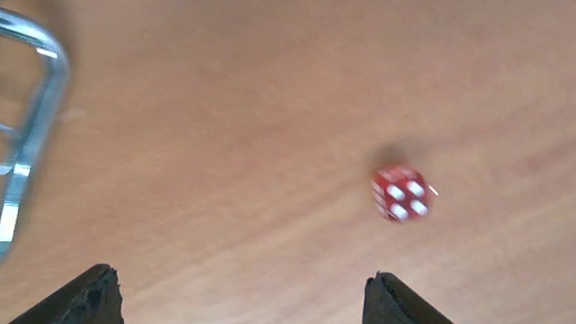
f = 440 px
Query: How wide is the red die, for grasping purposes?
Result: 18mm
